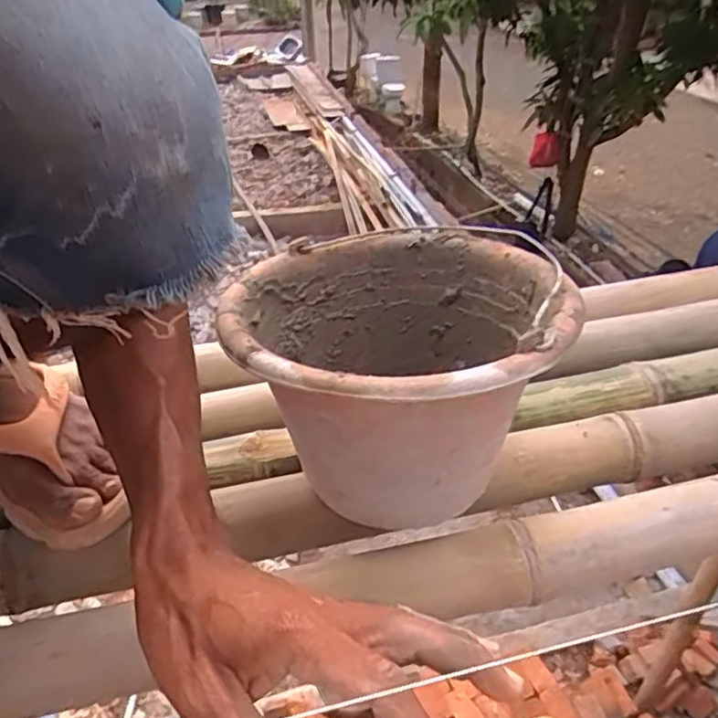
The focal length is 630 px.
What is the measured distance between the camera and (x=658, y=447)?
1.845 feet

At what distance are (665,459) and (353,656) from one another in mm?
417

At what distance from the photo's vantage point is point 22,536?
475mm

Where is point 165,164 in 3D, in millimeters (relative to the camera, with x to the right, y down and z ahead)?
(-67, -67, 217)

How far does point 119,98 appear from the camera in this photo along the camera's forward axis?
20.2 centimetres

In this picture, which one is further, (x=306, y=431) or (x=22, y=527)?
(x=22, y=527)

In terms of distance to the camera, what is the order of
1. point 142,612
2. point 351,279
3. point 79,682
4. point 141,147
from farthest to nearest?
point 351,279, point 79,682, point 142,612, point 141,147

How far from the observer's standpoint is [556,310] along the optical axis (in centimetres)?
41.4

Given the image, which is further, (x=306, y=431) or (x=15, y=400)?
(x=15, y=400)

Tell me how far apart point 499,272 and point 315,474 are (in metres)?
0.22

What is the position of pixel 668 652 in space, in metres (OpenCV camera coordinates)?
(1.142, 1.084, 2.317)

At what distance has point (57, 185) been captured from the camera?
20.2 centimetres

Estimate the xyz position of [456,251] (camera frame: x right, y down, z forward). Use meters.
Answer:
(0.084, -0.092, 0.539)

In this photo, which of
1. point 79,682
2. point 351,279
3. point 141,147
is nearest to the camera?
point 141,147

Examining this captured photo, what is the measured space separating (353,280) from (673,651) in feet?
7.78

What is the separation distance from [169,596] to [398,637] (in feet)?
0.35

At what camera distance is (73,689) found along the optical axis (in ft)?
1.37

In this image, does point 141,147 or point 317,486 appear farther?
point 317,486

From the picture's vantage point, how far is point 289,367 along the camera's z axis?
0.36 meters

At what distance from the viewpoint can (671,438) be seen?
58.2cm

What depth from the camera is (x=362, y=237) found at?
0.55 m

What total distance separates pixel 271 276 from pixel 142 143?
0.30 meters

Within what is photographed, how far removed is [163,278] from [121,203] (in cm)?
3.3
